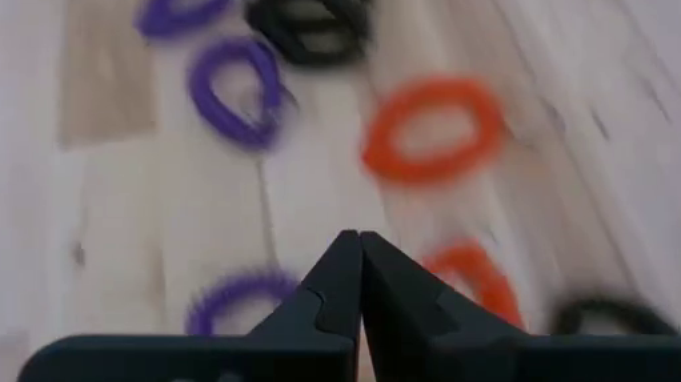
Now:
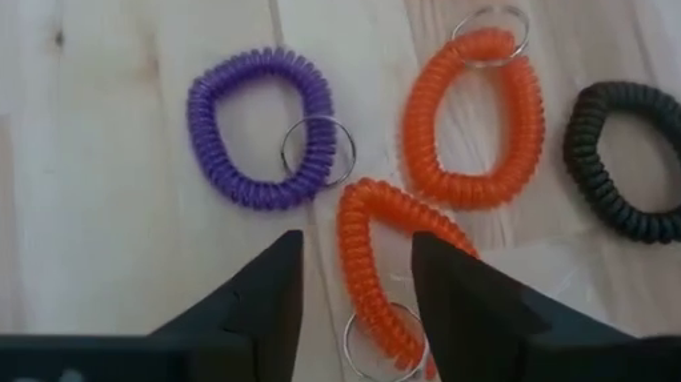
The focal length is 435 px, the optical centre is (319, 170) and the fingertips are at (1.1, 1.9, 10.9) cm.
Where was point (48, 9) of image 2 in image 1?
[73, 222]
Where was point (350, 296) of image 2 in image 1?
out of view
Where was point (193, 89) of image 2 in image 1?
[190, 308]
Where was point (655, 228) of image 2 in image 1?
out of view
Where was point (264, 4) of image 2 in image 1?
[256, 219]
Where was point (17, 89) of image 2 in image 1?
[40, 303]
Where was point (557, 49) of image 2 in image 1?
[530, 250]
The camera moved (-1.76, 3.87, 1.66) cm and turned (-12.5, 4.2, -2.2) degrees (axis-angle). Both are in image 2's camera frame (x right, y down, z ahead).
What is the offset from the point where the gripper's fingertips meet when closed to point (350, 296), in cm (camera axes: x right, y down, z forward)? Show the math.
Match in image 1: out of view, so can't triangulate
Depth ~ 13.1 cm
Right of the camera = (x - centre x) * depth / focal length = (350 - 319) * 13.1 / 435 = 0.9 cm
Down from the camera = (y - centre y) * depth / focal length = (296 - 170) * 13.1 / 435 = 3.8 cm
From the fingertips = (right, down, depth) - fingertips = (0.9, 3.8, 13.1) - (1.1, 1.9, 10.9) = (-0.2, 1.9, 2.2) cm
Between the fingers? no
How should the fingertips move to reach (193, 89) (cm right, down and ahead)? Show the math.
Match in image 1: (190, 308)
Lens distortion: small
With the camera's turn undone = (190, 308) rotated by (12.5, -4.2, 2.2) degrees = (157, 205)
Disparity in y = 205 - 89 = 116 px
Pixels from centre = 205 - 170 = 35 px
Depth = (focal length * move down - pixels from centre * move ahead) / disparity = (435 * 3.87 - 35 * 1.66) / 116 = (1683.45 - 58.1) / 116 = 1625.35 / 116 = 14.0 cm
Right of the camera = (x - centre x) * depth / focal length = (193 - 319) * 14.0 / 435 = -4.1 cm
Down from the camera = (y - centre y) * depth / focal length = (89 - 170) * 14.0 / 435 = -2.6 cm
From the fingertips = (right, down, depth) - fingertips = (-4.1, -2.6, 14.0) - (1.1, 1.9, 10.9) = (-5.2, -4.5, 3.1) cm
Between the fingers? no
